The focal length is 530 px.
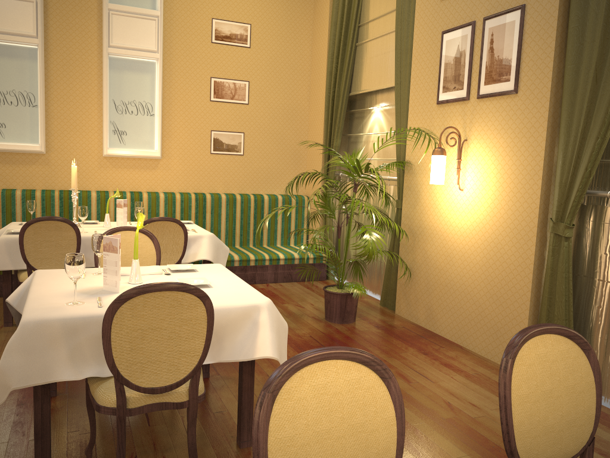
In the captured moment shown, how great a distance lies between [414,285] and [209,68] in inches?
146

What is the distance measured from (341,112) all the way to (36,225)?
146 inches

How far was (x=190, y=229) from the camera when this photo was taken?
16.9 ft

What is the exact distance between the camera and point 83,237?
14.7 feet

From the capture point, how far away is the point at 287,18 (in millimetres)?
6872

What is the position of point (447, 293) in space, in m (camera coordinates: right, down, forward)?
(1.22, 0.56, 4.55)

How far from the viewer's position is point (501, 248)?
13.0ft

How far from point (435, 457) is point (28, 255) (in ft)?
10.8

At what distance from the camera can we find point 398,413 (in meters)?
1.42

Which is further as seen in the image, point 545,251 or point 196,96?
point 196,96

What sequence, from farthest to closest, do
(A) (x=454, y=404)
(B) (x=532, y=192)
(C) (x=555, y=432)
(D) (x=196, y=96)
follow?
(D) (x=196, y=96) → (B) (x=532, y=192) → (A) (x=454, y=404) → (C) (x=555, y=432)

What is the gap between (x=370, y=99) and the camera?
20.1ft

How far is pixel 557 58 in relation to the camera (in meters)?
3.54

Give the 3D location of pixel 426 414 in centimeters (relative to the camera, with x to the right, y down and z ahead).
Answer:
(72, 109, 313)

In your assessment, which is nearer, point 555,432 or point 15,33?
point 555,432

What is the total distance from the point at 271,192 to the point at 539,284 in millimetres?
4055

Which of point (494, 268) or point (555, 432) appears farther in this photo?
point (494, 268)

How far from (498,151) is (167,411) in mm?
2937

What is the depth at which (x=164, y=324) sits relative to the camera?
6.93 feet

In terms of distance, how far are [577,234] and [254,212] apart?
4.11 meters

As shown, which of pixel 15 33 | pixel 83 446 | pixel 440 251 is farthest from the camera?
pixel 15 33

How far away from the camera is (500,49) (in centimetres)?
395

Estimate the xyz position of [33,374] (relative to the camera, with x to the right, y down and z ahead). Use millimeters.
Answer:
(-1099, 589, 2136)
